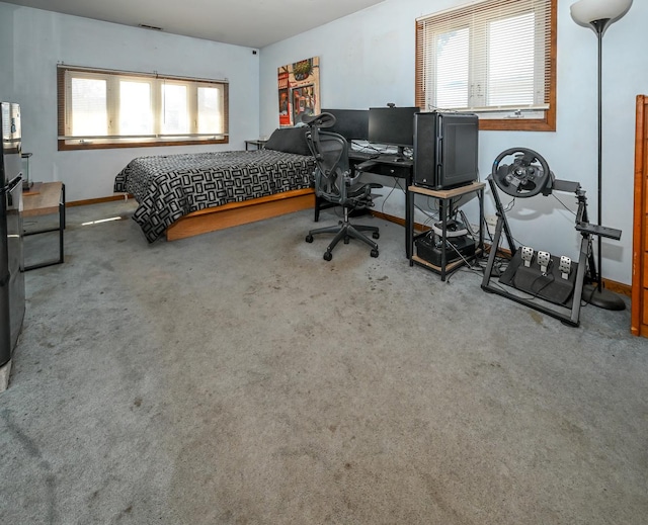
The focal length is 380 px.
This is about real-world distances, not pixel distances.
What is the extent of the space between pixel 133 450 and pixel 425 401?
3.66 ft

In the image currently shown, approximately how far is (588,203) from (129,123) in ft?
18.3

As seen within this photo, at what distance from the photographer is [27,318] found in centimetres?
220

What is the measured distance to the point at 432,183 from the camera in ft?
8.97

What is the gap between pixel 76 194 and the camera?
509cm

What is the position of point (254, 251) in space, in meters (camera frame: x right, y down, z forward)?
(-0.63, -0.10, 3.42)

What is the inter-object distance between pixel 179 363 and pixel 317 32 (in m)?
4.81

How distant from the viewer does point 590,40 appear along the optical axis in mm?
2514

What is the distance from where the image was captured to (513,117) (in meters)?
3.02

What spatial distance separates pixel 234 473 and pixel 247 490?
8 centimetres

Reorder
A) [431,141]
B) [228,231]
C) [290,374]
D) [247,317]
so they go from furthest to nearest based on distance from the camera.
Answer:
[228,231]
[431,141]
[247,317]
[290,374]

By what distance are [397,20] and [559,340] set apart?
3.49 m

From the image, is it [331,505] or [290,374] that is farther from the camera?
[290,374]

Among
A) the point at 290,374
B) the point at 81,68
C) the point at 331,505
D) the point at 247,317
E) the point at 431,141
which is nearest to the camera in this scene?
the point at 331,505

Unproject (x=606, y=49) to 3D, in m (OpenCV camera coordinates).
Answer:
(1.82, -1.38, 2.42)

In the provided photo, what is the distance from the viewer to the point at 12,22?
4312 millimetres

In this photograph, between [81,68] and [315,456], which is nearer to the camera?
[315,456]

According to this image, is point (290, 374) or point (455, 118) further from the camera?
point (455, 118)

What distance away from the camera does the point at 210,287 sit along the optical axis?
2680mm

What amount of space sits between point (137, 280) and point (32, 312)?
2.15 feet

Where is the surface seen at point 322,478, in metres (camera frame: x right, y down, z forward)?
(0.00, 0.69, 1.20)

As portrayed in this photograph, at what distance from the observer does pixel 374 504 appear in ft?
3.67

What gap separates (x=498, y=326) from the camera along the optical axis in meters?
2.14
